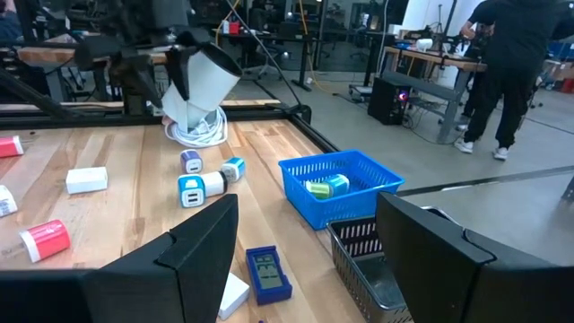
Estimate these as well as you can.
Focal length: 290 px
The arm's lateral step to align the jaws with the blue digital clock @ (272, 286) is 2.5 centimetres to the left.
The lateral move that lines the hand up with the blue bin @ (371, 178) is 12.5 centimetres to the right.
Per the wrist feed, pointing the jaws at the blue digital clock @ (272, 286) needs a move down.
The gripper's remaining advance to be level with the blue bin @ (371, 178) is 32.8 centimetres.
From where the picture was taken, the blue digital clock @ (272, 286) is about 29.4 centimetres away.
